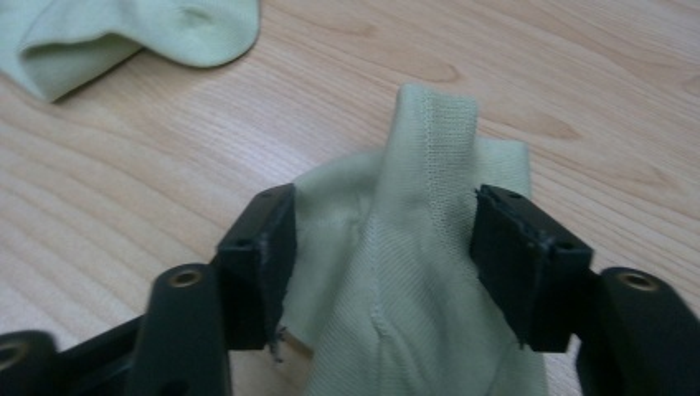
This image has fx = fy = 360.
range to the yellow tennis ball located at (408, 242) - not visible
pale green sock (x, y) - (413, 273)
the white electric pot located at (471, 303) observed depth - no white electric pot in view
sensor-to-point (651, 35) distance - 169 mm
